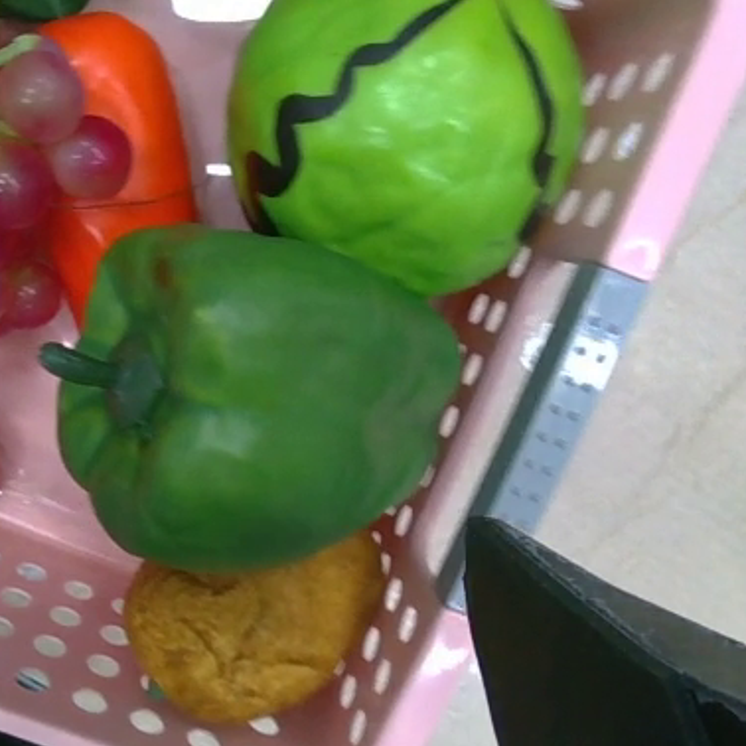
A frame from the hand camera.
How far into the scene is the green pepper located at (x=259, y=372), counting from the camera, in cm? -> 15.2 centimetres
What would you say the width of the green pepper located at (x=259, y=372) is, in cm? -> 8.7 centimetres
